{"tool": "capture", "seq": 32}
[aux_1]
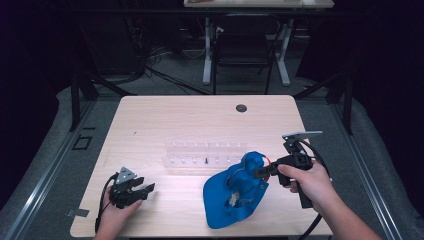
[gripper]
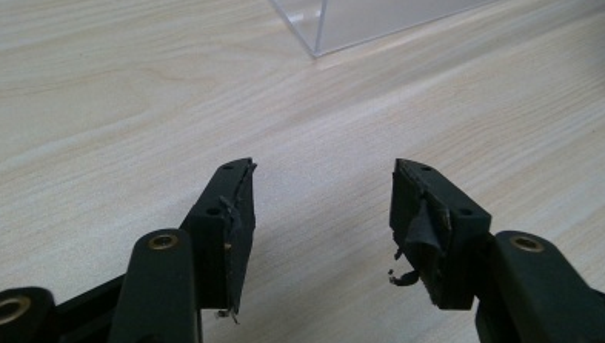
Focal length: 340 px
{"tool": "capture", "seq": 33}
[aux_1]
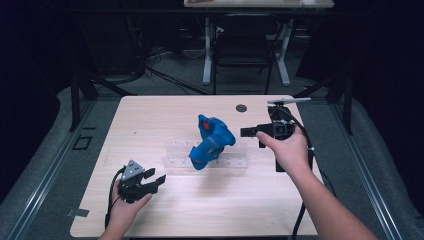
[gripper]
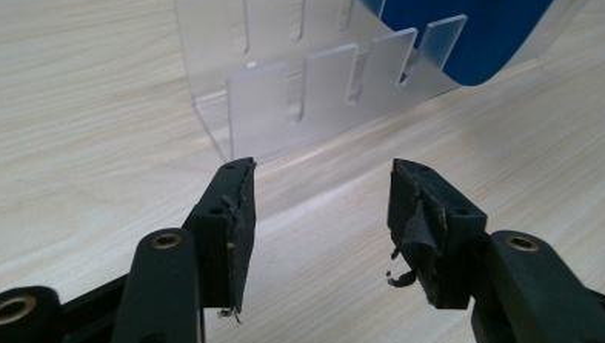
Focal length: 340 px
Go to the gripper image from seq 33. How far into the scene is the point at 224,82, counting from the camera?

216 millimetres

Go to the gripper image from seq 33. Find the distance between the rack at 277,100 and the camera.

159 millimetres

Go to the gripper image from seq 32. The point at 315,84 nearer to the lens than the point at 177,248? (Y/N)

N

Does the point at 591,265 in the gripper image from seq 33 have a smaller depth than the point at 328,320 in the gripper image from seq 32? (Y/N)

N

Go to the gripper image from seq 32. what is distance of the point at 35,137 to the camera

134 millimetres

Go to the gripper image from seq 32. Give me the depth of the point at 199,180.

132 millimetres

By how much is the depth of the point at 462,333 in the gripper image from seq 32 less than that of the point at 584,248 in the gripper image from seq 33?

75 millimetres

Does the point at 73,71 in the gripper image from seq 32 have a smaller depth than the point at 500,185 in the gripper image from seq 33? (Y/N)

Y

